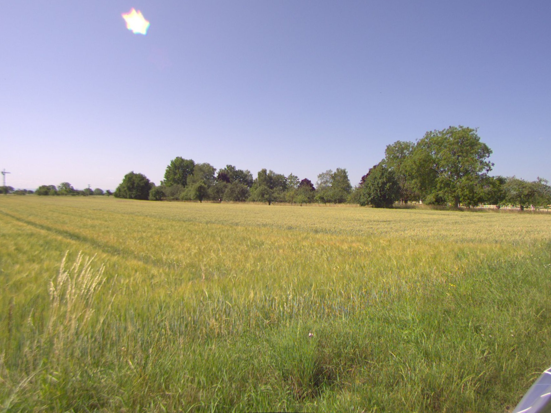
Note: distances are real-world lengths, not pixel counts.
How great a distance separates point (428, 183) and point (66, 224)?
181 ft

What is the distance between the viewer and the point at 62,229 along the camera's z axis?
1972 cm

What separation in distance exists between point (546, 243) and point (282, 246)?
25.9 ft

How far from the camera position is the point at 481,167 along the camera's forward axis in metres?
53.6

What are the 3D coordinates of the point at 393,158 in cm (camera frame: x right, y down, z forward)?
(2664, -1037, 7662)

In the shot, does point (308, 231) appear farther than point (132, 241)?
Yes

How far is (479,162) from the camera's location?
5450cm

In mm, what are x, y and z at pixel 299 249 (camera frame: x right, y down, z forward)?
(756, 1301, 10758)

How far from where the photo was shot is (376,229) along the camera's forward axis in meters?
17.3

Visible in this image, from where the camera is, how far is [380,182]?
60854 millimetres

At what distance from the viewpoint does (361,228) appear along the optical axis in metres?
17.6

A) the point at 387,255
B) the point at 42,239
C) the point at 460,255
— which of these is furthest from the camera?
the point at 42,239

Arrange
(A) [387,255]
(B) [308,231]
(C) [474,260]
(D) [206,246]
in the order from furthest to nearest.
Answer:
(B) [308,231] → (D) [206,246] → (A) [387,255] → (C) [474,260]

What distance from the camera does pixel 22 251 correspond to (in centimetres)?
1007

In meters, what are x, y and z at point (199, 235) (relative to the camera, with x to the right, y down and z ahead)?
(-3.21, 1.20, 14.45)

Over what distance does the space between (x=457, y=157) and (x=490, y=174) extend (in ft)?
19.1

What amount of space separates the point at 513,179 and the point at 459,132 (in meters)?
11.1

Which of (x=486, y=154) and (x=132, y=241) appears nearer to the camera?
(x=132, y=241)

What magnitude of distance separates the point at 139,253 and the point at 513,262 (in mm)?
10773

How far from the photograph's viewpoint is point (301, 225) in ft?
64.8

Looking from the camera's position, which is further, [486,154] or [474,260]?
[486,154]

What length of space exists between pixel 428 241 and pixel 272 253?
5.67 meters

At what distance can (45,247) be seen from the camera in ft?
36.1
